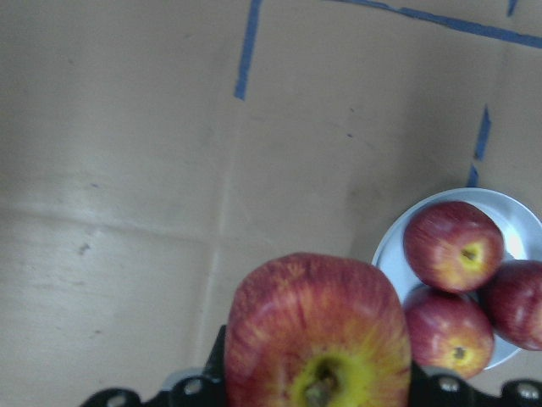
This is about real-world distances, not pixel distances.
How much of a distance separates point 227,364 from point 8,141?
34.0 cm

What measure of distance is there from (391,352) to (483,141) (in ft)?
1.076

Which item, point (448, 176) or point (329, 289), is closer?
point (329, 289)

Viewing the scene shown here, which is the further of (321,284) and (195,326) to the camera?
(195,326)

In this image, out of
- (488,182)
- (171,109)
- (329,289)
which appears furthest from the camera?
(488,182)

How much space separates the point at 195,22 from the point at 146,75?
0.207 ft

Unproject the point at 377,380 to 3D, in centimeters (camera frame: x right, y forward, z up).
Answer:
(3.0, 11.1, -4.9)

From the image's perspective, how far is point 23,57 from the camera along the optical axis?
0.343 metres

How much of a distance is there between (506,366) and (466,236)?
0.196m

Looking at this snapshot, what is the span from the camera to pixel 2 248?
0.362 meters

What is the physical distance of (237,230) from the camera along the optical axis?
37.2cm

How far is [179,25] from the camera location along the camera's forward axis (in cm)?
34.6

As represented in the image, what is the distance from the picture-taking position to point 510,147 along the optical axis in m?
0.377

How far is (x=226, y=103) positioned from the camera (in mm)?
357

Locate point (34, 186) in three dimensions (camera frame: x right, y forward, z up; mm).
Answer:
(-216, 357, 17)

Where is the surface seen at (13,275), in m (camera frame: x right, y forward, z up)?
(-0.241, 0.365, -0.066)

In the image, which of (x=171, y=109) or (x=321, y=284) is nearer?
(x=321, y=284)

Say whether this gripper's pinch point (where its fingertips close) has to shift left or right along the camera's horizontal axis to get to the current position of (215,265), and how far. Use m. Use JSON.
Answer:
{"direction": "left", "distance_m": 0.066}

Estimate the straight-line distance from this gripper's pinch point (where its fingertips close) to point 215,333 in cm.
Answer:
24.3

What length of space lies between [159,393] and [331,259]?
0.214ft

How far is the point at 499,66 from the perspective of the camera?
36.8 cm

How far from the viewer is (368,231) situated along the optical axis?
0.379 meters

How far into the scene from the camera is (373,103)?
365 millimetres

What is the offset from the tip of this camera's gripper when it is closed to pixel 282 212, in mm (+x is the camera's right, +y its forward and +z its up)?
(-2, 212, 51)

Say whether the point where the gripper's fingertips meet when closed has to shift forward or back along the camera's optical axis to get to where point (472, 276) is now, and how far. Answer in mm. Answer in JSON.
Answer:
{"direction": "forward", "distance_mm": 155}

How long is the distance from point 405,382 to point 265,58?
30.7cm

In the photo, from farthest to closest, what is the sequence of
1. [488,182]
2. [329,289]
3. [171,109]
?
[488,182] > [171,109] > [329,289]
